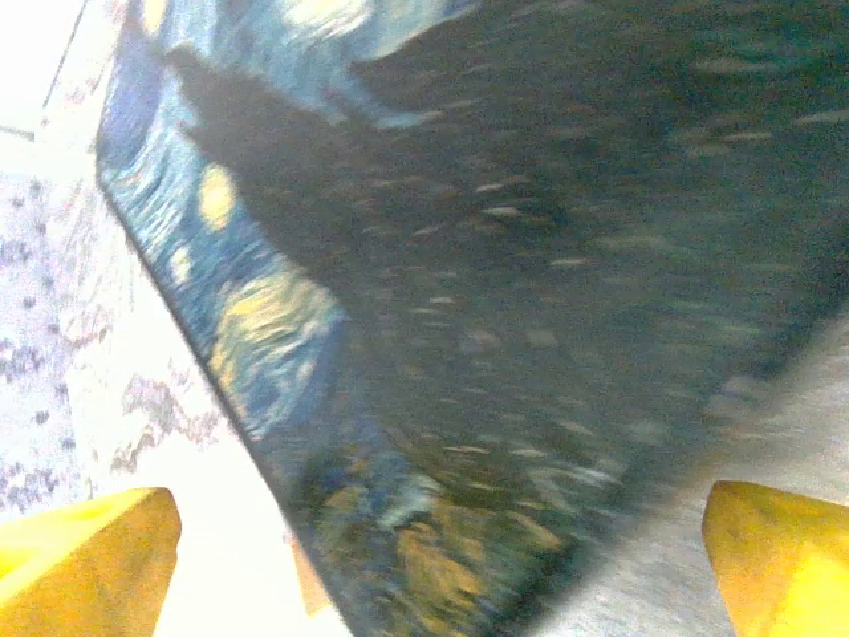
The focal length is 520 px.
Homework: given the wrist camera view, must the robot's hand move up or down to point directly at the painted box at [506, 266]? Answer in JSON.
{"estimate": "up"}

